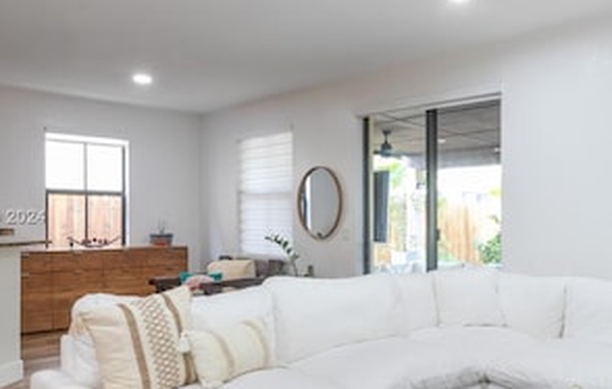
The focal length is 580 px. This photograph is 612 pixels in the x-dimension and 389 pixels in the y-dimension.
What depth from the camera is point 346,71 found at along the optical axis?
5.51 metres

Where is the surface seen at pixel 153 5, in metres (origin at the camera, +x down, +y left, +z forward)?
(-1.17, 0.89, 4.02)

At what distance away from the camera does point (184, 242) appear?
315 inches

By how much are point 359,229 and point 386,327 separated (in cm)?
211

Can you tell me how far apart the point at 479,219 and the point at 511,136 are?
2.51 feet

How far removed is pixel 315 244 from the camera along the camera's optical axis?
6.13 m

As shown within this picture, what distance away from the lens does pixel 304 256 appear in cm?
630

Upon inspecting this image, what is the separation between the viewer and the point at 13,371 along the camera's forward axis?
4.89m

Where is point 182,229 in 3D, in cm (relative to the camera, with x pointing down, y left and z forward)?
(47, 147, 801)

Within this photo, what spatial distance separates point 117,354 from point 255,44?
2.91 metres

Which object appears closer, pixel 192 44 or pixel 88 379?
pixel 88 379

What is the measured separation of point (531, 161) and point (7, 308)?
3.99 m

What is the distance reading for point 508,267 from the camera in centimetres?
410

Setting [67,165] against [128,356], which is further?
[67,165]

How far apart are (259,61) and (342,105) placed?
3.04ft

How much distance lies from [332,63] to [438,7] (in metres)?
1.66

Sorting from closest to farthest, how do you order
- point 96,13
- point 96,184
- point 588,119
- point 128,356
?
1. point 128,356
2. point 588,119
3. point 96,13
4. point 96,184

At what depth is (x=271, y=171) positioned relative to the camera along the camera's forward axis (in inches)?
270

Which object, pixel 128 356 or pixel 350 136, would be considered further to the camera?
pixel 350 136

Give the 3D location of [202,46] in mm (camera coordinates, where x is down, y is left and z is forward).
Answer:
(-1145, 735, 4939)

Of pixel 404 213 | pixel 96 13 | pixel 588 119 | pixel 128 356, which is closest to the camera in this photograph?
pixel 128 356

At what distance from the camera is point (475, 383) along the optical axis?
299cm

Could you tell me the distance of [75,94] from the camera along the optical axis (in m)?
7.12
